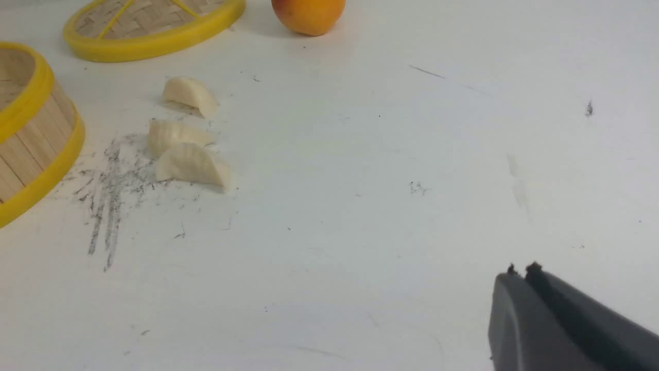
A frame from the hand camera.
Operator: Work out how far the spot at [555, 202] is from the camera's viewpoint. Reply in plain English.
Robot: Roughly 28.8 centimeters from the viewpoint.
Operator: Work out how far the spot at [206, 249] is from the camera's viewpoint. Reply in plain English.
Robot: 30.4 centimeters.
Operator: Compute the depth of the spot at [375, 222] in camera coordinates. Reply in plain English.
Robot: Approximately 29.8 centimeters.
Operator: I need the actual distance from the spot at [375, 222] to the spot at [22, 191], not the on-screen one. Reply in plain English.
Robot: Around 26.4 centimeters.
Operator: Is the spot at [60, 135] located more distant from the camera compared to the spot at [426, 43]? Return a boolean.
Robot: False
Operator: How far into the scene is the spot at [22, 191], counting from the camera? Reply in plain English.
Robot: It's about 34.9 centimeters away.
